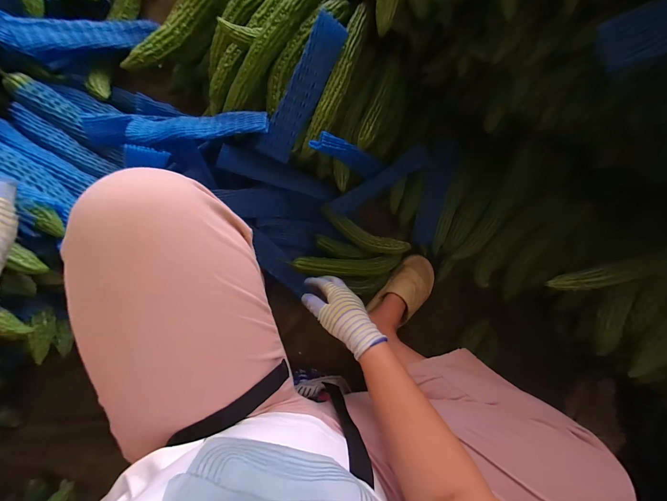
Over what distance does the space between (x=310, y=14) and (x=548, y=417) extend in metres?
0.71

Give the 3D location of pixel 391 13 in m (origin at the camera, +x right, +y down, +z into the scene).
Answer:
(0.091, -0.372, 0.441)

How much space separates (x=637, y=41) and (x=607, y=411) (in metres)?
0.73

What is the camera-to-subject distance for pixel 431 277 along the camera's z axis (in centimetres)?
65.1

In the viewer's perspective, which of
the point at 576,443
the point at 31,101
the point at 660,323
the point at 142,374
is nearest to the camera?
the point at 142,374

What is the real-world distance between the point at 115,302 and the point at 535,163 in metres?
0.71

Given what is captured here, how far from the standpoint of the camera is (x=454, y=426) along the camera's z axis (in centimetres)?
39.7

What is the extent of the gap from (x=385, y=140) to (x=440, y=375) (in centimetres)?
45.3

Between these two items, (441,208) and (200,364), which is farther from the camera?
(441,208)

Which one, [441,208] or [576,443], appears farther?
[441,208]

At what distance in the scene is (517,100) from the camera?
1.641 ft

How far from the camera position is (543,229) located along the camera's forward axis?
56.8cm

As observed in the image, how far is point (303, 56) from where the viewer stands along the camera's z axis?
460 millimetres

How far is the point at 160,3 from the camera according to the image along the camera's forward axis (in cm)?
61.7

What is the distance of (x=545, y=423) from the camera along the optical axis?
0.37 meters

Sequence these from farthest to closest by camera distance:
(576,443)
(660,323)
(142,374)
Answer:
(660,323), (576,443), (142,374)

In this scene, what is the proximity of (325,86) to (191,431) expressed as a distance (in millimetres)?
520

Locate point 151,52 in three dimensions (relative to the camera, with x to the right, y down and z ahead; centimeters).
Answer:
(-31.8, -34.5, 49.0)

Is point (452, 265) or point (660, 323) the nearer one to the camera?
point (660, 323)

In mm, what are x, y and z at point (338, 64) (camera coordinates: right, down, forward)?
(8, -313, 473)

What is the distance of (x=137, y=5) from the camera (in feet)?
1.97

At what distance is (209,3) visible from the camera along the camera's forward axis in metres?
0.50

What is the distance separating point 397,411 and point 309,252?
35.5cm
